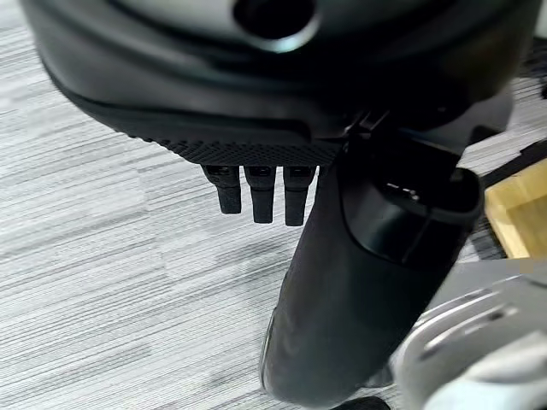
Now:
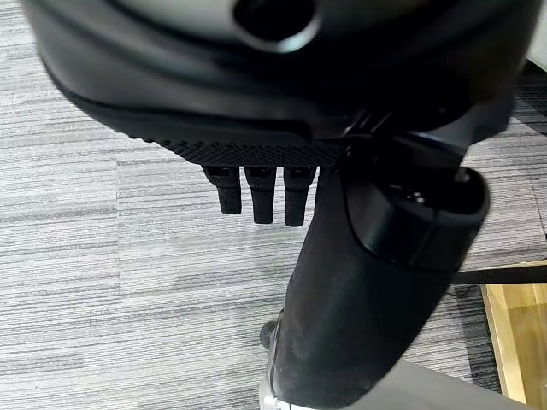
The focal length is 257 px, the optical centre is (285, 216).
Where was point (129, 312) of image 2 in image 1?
[182, 296]
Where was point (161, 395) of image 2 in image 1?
[229, 361]
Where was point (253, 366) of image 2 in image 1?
hidden
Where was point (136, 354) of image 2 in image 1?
[197, 330]
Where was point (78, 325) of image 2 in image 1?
[138, 319]
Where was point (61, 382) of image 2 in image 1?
[134, 374]
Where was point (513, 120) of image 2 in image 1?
hidden
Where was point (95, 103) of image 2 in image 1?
on the gripper
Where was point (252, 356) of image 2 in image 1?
hidden
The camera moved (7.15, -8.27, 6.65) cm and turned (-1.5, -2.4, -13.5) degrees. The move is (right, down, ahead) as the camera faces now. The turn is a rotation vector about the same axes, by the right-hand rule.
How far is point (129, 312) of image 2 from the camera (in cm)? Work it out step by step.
In image 1: (182, 296)
Lens distortion: small
Corrected for the turn = (182, 296) rotated by (1.5, 2.4, 13.5) degrees = (180, 263)
Shift in x = 180 − 129 = 51 px
Pixels from centre = 180 − 285 = -105 px
Depth = (focal length × move right − pixels from centre × move ahead) / shift = (257 × 7.15 − (-105) × 6.65) / 51 = (1837.55 − (-698.25)) / 51 = 2535.8 / 51 = 49.7 cm
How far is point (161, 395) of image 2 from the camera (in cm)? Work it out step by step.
In image 1: (229, 361)
Lens distortion: small
Corrected for the turn = (229, 361) rotated by (1.5, 2.4, 13.5) degrees = (210, 336)
Shift in y = 336 − 395 = -59 px
Pixels from centre = 336 − 216 = 120 px
Depth = (focal length × move down − pixels from centre × move ahead) / shift = (257 × (-8.27) − 120 × 6.65) / (-59) = (-2125.39 − 798) / (-59) = -2923.39 / (-59) = 49.5 cm
